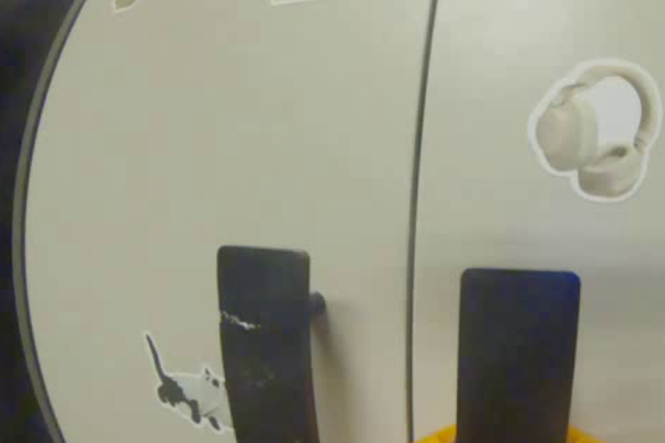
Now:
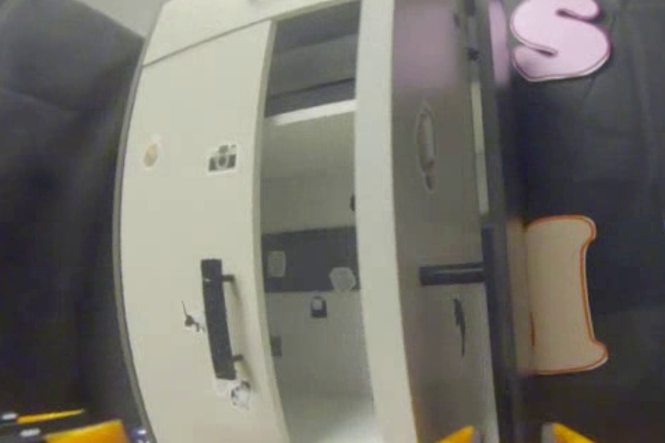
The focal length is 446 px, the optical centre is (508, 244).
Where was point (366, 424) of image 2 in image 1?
out of view
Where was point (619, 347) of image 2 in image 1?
out of view
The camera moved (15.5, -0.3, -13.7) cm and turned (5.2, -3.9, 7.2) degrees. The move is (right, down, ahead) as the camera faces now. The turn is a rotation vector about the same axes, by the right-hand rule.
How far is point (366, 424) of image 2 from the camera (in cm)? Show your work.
Same point in image 1: out of view, so can't triangulate
Depth by eye: about 24.5 cm
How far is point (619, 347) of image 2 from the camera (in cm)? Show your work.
Same point in image 1: out of view, so can't triangulate
Depth by eye: about 32.0 cm
